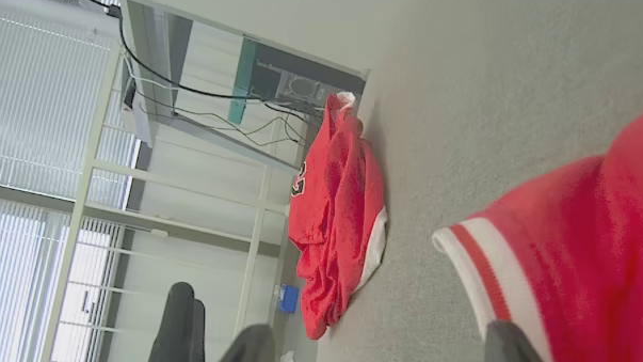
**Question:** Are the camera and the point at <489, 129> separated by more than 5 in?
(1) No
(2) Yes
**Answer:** (2)

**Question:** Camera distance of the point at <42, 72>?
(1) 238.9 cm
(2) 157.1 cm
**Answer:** (1)

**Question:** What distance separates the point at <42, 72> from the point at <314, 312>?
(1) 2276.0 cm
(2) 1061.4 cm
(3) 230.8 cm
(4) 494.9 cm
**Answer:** (3)

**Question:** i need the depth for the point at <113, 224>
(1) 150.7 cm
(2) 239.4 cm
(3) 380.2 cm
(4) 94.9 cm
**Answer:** (2)

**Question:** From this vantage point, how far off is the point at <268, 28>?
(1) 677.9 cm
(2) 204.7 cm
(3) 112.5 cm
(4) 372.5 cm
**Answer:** (3)

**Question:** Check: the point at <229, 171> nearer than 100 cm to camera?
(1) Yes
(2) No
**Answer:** (2)

